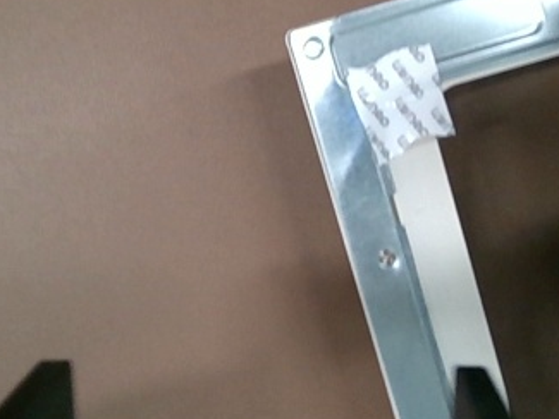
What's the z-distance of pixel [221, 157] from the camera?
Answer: 271 mm
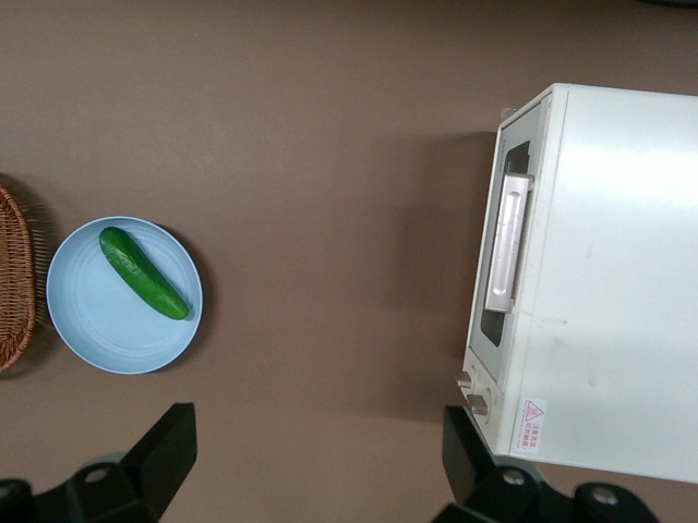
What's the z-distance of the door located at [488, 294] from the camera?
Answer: 415 mm
